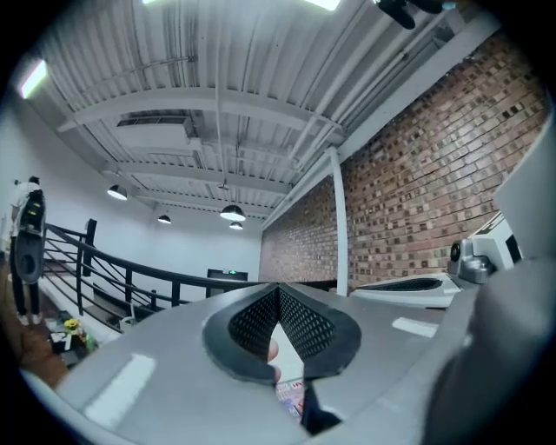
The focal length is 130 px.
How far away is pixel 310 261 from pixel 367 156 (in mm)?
1613

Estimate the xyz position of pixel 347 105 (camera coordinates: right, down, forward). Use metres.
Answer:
(0.687, -1.149, 0.966)

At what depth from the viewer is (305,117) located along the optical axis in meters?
1.337

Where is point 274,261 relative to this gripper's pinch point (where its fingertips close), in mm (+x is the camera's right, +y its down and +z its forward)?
(-100, 1168, 3766)

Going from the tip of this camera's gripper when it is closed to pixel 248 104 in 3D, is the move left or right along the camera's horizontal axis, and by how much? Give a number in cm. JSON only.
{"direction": "left", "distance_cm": 32.3}

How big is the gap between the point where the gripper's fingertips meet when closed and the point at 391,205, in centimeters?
119.8

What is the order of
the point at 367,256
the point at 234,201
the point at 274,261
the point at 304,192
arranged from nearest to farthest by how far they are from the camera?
1. the point at 367,256
2. the point at 304,192
3. the point at 274,261
4. the point at 234,201

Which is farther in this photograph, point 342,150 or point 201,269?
point 201,269

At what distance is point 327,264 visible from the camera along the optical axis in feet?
5.171

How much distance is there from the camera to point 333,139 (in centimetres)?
150.5

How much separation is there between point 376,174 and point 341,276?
1.013 metres

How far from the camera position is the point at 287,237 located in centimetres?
309.9

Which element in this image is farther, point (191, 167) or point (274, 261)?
point (274, 261)

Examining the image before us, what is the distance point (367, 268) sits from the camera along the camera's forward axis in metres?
1.004

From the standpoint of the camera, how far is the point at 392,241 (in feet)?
2.724

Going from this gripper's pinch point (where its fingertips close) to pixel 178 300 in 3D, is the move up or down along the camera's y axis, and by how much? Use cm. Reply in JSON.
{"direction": "down", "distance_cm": 61.3}

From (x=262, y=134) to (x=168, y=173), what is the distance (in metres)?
2.395

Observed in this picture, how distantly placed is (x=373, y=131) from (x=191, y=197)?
5.429 meters

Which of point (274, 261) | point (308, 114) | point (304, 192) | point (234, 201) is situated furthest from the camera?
point (234, 201)

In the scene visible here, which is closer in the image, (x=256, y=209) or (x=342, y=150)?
(x=342, y=150)

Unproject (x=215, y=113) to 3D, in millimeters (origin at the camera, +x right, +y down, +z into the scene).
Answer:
(-880, -1527, 1453)

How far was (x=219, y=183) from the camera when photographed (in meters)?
2.808

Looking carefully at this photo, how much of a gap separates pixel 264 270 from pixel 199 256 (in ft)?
9.843

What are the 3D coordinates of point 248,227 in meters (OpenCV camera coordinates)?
(-1.456, 0.311, 6.286)

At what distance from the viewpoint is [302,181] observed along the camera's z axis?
2.308 meters

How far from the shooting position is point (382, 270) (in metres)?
0.860

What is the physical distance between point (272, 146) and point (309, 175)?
82.1cm
